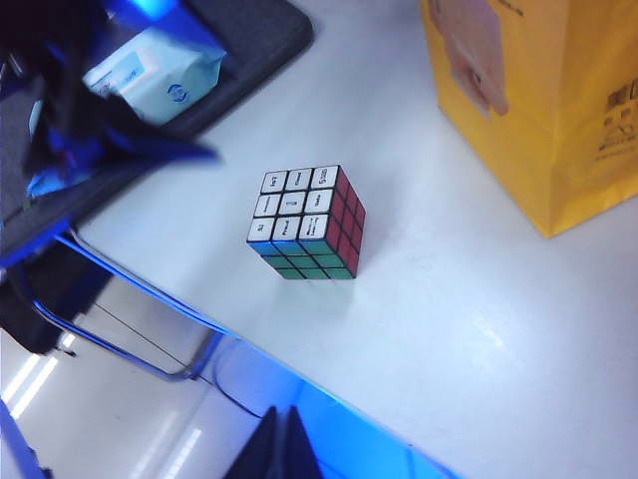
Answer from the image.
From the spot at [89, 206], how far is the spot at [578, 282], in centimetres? Straight line: 44.1 centimetres.
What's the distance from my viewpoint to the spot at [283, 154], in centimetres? 41.3 centimetres.
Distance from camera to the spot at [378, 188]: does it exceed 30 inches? no
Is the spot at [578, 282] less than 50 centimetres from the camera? yes
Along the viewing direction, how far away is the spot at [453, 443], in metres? Looks like 0.246 metres.
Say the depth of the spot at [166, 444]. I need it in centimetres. That's 127.2 centimetres.
